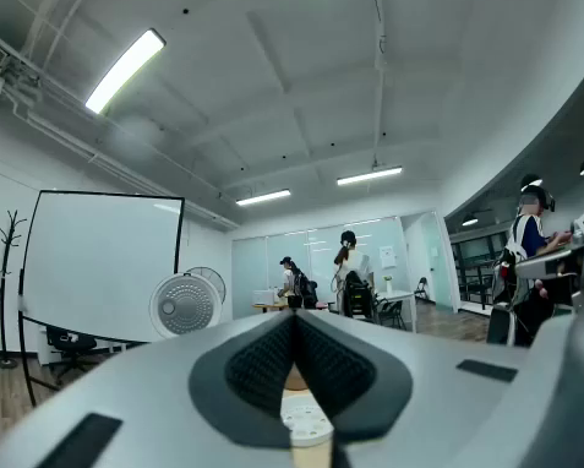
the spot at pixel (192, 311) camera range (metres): 0.63
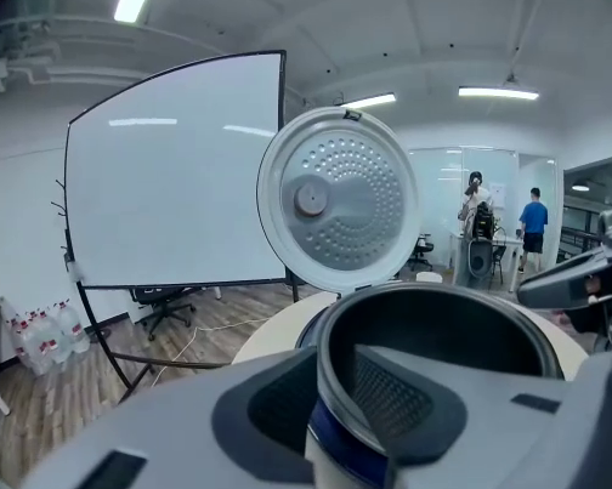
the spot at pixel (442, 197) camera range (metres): 2.93
